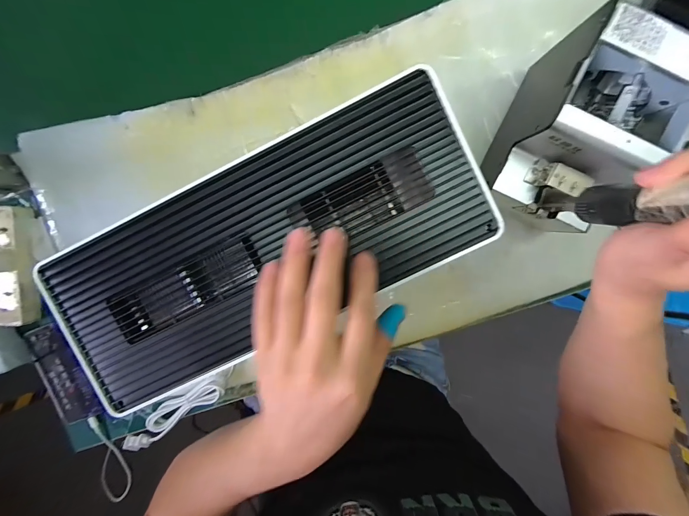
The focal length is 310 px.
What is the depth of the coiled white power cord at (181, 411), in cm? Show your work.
Edges: (122, 447), (217, 385)
True size ≈ 17.5 cm
Size in pixels = √((217 − 122)² + (447 − 385)²) = 113 px
Depth = focal length × true size / size in pixels = 310 × 17.5 / 113 = 48.0 cm
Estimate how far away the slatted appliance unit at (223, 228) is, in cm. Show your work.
Edges: (70, 346), (467, 146)
True size ≈ 37.1 cm
Size in pixels = √((467 − 70)² + (346 − 146)²) = 445 px
Depth = focal length × true size / size in pixels = 310 × 37.1 / 445 = 25.8 cm
